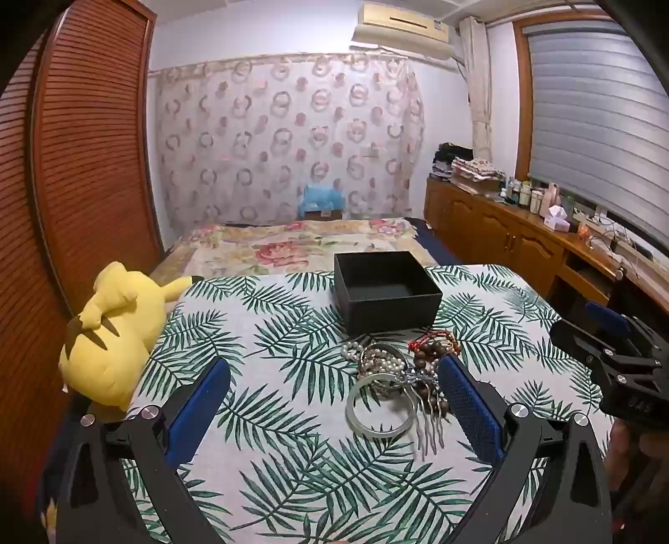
> Estimate the depth separation of point (217, 355) relative to point (353, 432).
around 7.4 cm
> Check if the point near (429, 423) is closer to camera than the bed near (293, 247). Yes or no?
yes
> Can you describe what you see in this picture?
A bedroom with a table covered in a leaf-print cloth, holding an open black box and a pile of jewelry, with a yellow plush toy to the left and a bed behind.
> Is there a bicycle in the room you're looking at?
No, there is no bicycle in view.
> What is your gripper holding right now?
Nothing, its jaws are open.
